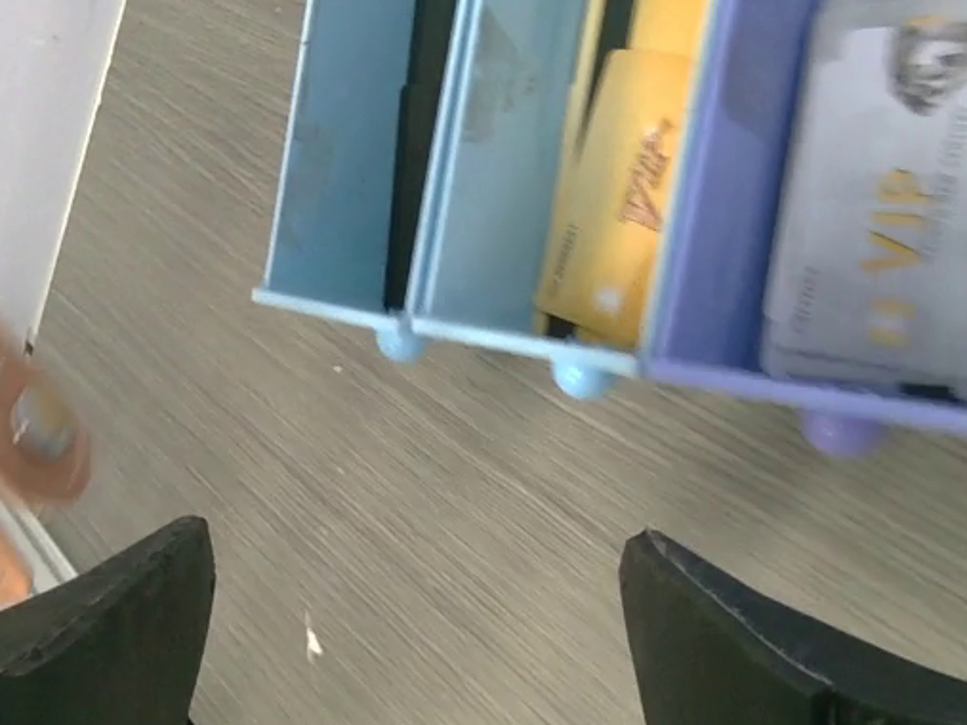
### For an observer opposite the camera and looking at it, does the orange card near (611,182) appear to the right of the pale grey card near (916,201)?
yes

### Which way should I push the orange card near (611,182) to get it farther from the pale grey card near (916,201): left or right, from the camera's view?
left

